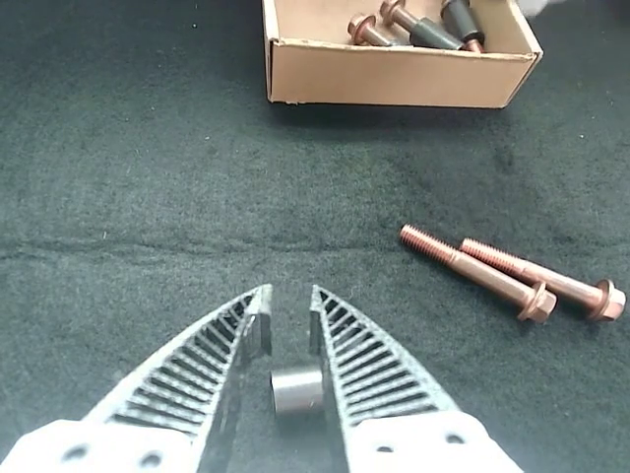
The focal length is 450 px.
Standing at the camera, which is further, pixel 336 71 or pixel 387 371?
pixel 336 71

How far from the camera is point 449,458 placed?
7.2 centimetres

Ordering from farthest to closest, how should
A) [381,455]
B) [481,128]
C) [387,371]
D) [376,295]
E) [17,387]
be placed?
[481,128] > [376,295] > [17,387] > [387,371] > [381,455]

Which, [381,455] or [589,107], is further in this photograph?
[589,107]

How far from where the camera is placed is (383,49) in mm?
226

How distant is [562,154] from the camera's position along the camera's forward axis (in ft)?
0.865

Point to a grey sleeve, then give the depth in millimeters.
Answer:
(297, 388), 161 millimeters

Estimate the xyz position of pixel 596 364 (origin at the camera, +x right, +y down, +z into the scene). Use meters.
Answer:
(0.127, 0.059, 0.197)

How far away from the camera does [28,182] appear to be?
0.206 m

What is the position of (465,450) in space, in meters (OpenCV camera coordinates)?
(0.026, 0.036, 0.073)

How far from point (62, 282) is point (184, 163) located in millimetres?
78

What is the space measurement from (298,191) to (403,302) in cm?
7.4

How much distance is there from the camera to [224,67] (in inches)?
10.41

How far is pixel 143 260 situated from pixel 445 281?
0.136 metres

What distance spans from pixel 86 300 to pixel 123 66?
141mm

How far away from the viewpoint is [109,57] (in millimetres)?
256

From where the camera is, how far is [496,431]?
176mm

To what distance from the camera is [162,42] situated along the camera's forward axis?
0.268m
